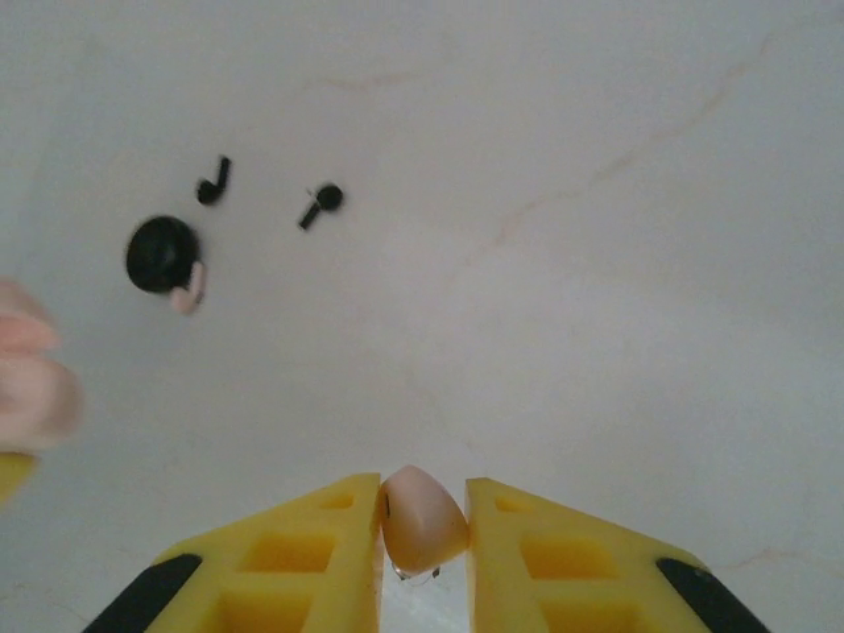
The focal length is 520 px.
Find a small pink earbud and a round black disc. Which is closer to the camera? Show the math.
Small pink earbud: at (422, 518), depth ≈ 8.1 cm
Round black disc: at (162, 252), depth ≈ 30.8 cm
Comparison: 8.1 < 30.8
Closer to the camera: small pink earbud
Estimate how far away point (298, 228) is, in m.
0.295
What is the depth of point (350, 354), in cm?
27.0
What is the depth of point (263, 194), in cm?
31.0
